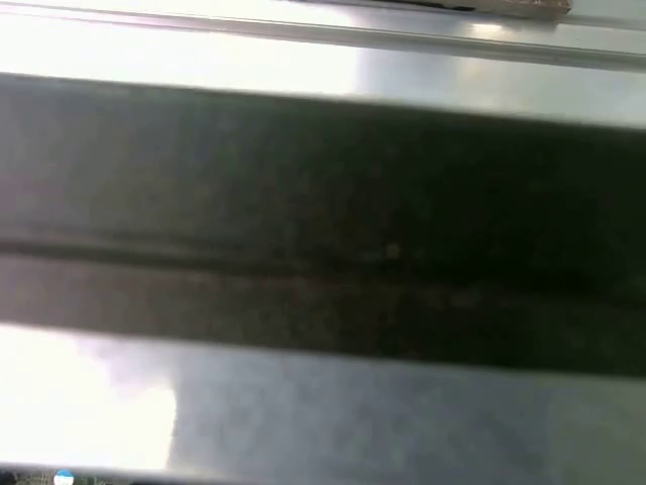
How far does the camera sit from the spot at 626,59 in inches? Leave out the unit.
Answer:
7.9
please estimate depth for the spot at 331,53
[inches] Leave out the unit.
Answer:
7.8
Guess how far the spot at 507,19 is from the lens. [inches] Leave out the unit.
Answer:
7.9
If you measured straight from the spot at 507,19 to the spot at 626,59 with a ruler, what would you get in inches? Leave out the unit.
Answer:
2.5
